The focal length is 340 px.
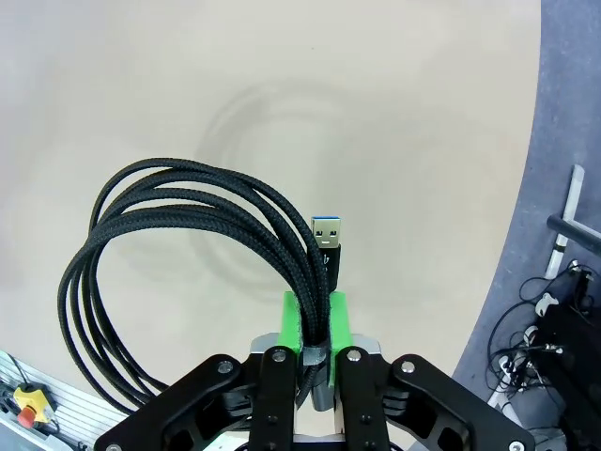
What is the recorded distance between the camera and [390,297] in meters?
0.28

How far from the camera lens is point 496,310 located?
1256mm

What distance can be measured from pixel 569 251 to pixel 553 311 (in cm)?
27.1

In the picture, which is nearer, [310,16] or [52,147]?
[310,16]

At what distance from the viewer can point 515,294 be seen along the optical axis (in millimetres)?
1233

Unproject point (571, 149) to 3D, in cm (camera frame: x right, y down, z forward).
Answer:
(110.0, -33.3, 104.5)

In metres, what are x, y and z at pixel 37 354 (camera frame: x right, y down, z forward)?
(-0.345, 0.160, 0.323)

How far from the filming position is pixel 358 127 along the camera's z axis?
0.24m

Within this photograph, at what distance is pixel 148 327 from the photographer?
29.5 centimetres

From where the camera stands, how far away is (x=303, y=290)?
132mm

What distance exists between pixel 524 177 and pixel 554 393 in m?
1.22

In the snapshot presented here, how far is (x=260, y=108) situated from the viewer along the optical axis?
0.774 feet

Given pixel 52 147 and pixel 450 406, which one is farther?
pixel 52 147

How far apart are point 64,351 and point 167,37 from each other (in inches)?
14.07

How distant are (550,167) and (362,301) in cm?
126.6

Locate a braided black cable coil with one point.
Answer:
[178,254]

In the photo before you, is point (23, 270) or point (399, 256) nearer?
point (399, 256)

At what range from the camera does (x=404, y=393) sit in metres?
0.09
